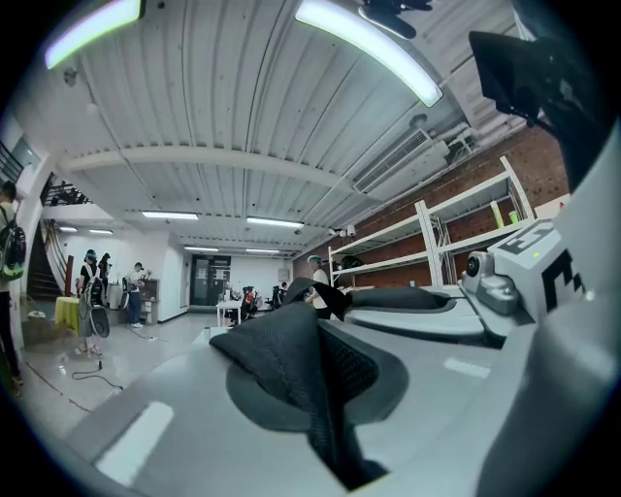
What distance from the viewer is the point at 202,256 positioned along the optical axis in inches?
199.72

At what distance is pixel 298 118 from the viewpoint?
134.0cm

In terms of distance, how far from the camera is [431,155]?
135.3 cm

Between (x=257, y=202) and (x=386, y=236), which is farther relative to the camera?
(x=257, y=202)

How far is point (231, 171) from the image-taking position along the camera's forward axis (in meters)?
2.02

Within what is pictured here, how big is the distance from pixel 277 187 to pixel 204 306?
5.59m

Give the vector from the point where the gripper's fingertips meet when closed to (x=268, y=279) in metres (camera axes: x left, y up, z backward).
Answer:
(1.609, -1.138, -5.345)

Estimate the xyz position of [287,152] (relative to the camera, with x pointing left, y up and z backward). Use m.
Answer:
(0.312, 1.344, -1.837)

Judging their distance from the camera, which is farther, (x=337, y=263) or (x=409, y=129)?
(x=337, y=263)

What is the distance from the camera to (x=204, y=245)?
4770 millimetres

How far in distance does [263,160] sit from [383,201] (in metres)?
2.20

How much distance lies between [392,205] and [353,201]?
89.4 centimetres

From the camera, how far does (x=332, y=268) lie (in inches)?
122.80

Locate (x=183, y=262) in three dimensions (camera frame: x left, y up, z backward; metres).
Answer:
(4.948, -0.566, -4.700)

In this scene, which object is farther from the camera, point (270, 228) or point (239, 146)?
point (270, 228)

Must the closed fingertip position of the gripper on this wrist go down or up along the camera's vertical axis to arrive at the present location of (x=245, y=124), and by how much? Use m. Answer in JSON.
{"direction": "up", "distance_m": 1.501}

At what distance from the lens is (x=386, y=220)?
261.1 cm

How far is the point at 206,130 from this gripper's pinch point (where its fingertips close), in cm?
228.1

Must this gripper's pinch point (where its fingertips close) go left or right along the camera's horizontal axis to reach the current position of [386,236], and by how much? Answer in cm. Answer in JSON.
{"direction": "right", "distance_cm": 118.8}

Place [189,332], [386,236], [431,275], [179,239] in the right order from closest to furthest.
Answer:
[431,275] < [386,236] < [189,332] < [179,239]

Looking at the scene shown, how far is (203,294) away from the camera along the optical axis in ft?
16.35

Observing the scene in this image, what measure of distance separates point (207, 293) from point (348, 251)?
5583 mm

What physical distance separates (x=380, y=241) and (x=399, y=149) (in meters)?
1.47

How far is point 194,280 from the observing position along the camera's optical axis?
4.91 meters

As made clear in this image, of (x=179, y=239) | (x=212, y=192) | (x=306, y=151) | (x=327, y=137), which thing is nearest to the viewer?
(x=327, y=137)

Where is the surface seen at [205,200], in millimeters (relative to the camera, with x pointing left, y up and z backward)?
(2232, 1021, -2657)

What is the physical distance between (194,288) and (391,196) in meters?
7.09
